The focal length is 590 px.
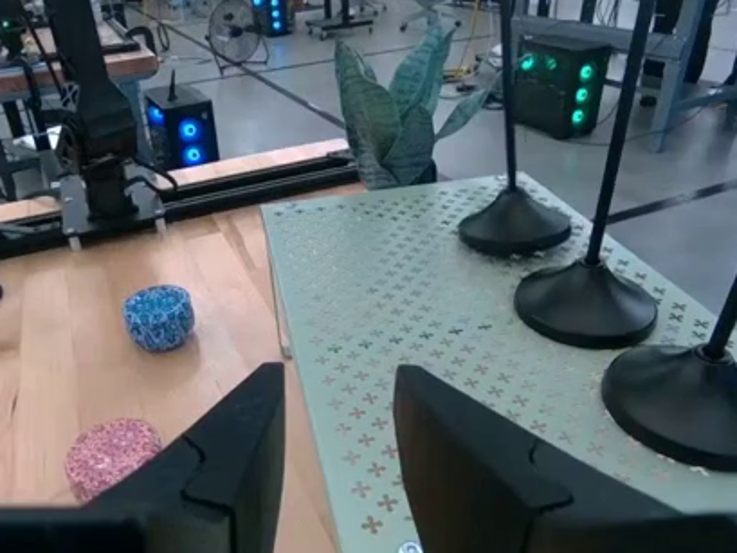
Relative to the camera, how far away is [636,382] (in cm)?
26.3

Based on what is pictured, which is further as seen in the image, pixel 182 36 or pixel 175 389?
pixel 182 36

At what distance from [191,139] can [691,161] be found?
2473mm

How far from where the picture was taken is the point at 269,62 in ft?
16.75

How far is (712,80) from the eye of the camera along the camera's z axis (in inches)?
142.72

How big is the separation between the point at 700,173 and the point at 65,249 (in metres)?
3.07

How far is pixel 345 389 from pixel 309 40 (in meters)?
6.05

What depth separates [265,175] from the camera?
82.9 cm

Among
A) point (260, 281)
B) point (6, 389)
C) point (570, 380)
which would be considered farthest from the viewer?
point (260, 281)

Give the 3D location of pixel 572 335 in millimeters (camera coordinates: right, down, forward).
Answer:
(98, 29, 301)

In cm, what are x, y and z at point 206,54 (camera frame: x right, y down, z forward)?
(-151.4, -206.0, 531.5)

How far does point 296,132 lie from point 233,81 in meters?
1.48

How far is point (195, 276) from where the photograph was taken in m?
0.62

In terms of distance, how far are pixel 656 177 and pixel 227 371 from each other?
296.0 centimetres

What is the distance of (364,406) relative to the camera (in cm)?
26.1

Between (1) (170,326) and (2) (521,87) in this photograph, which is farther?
(2) (521,87)

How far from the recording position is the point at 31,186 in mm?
2821

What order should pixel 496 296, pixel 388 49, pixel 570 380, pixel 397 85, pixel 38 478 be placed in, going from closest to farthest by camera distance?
1. pixel 570 380
2. pixel 496 296
3. pixel 38 478
4. pixel 397 85
5. pixel 388 49

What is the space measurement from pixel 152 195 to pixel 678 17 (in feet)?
10.61

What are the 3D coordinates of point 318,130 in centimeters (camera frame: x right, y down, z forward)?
(-31.9, -88.9, 357.8)

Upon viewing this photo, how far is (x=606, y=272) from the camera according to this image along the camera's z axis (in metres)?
0.33

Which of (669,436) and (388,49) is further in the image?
(388,49)

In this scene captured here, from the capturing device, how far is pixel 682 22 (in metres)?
3.03
